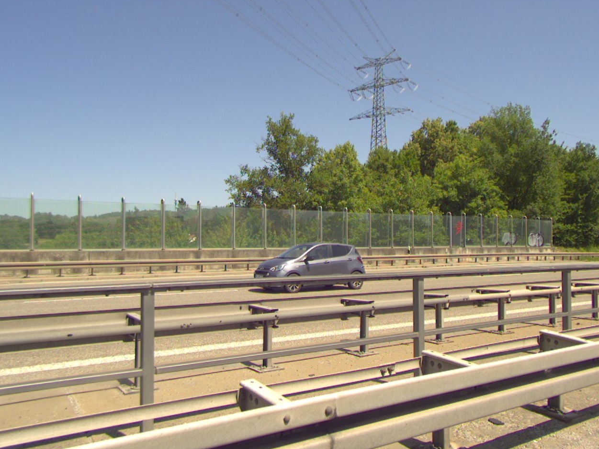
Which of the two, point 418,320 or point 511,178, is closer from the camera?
point 418,320

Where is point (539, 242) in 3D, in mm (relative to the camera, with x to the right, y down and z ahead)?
(21000, 1578, 42771)

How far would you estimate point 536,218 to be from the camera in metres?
42.9

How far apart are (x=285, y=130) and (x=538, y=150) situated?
2674 cm

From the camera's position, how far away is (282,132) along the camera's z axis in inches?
2125

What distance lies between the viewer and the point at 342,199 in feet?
132

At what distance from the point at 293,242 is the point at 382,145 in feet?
149

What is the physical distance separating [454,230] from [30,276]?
35654 mm

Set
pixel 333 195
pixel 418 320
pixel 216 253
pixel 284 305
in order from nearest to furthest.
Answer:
1. pixel 284 305
2. pixel 418 320
3. pixel 216 253
4. pixel 333 195

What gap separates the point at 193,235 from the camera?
2486 centimetres

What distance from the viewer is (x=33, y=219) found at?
2059 centimetres

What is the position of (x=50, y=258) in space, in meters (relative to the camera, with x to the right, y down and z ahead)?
(-11.27, 1.47, 20.69)

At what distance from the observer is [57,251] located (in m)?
20.9

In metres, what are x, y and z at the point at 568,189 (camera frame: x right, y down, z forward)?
(28.55, -3.53, 52.05)

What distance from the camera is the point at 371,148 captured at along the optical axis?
69821 millimetres

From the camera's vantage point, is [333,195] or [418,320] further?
[333,195]

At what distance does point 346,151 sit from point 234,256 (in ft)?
125

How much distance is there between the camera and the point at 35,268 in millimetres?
20359

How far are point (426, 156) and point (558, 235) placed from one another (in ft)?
51.9

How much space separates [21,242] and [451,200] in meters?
34.1

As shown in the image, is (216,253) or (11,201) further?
(216,253)

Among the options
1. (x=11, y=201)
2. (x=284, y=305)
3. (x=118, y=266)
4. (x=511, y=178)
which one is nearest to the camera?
(x=284, y=305)

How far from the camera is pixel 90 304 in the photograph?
10.7 meters
